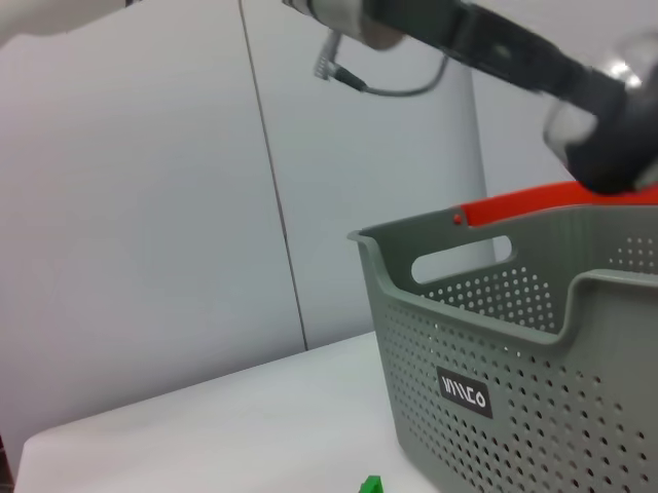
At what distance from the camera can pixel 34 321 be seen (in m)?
0.786

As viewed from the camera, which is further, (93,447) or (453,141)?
(453,141)

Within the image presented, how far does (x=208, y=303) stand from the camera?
858 millimetres

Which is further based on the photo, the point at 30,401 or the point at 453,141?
the point at 453,141

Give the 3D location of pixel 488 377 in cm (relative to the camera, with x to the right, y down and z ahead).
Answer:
(8.9, 7.5, 36.3)

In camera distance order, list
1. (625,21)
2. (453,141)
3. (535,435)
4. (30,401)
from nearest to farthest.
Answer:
(535,435) < (625,21) < (30,401) < (453,141)

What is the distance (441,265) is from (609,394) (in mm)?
681

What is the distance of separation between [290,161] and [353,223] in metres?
0.131

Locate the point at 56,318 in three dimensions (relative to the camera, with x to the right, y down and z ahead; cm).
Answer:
(-35.3, 9.0, 79.4)

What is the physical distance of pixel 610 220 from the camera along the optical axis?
57.4 centimetres

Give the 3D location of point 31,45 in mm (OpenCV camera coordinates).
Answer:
(-358, -239, 741)

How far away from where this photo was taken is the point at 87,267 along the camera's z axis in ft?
2.620

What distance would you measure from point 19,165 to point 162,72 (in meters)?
0.207

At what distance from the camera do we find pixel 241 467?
1.898 ft

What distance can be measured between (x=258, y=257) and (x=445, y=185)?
1.013 feet

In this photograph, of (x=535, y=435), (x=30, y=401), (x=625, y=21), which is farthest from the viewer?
(x=30, y=401)

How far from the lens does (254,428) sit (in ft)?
2.161

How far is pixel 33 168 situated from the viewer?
2.496ft

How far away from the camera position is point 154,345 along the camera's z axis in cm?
84.1

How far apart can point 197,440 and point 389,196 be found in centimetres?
44.8

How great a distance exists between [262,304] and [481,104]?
43.0 cm

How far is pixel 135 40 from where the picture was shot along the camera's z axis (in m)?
0.777

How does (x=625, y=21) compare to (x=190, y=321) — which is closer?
(x=625, y=21)
